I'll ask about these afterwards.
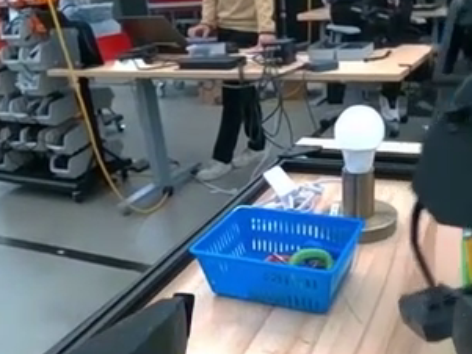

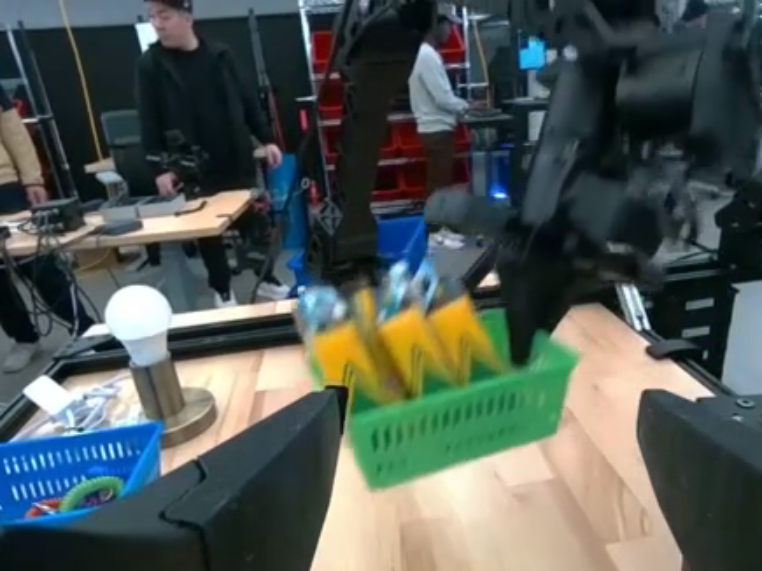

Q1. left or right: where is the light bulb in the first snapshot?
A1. Right.

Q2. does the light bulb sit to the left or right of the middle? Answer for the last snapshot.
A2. Left.

